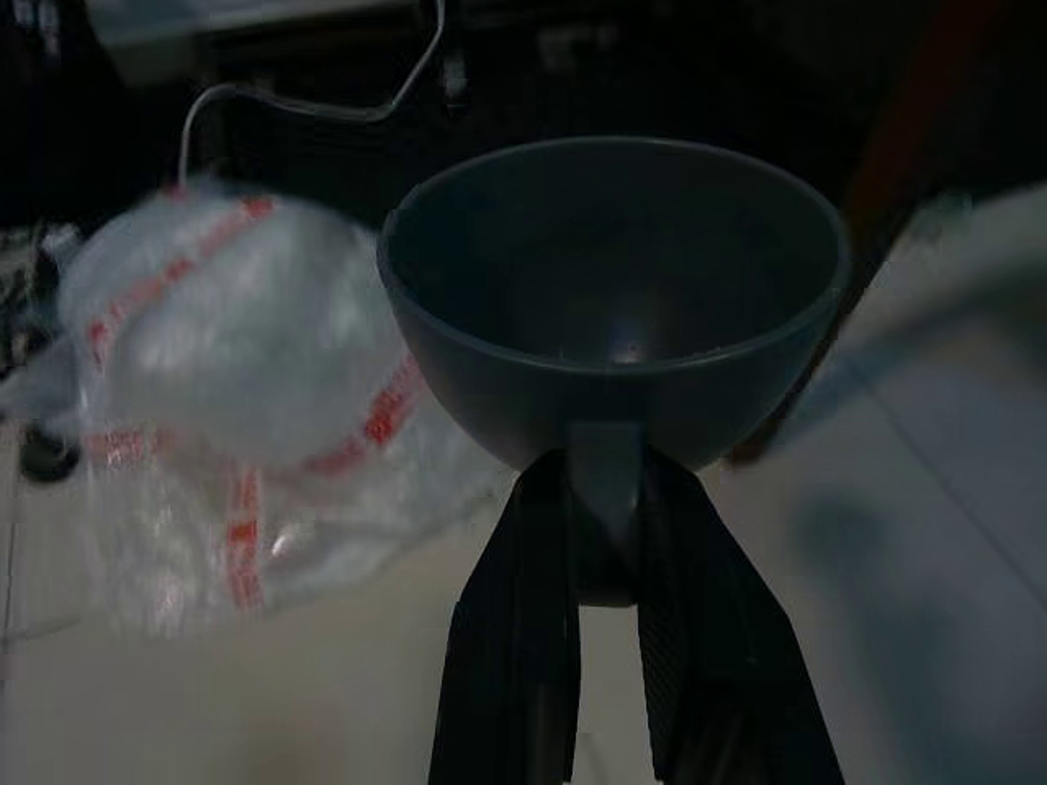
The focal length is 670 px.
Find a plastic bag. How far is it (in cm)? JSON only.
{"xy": [270, 445], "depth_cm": 65.9}
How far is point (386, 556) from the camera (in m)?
0.756
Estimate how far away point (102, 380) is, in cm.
70.9
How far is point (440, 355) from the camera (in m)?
0.108
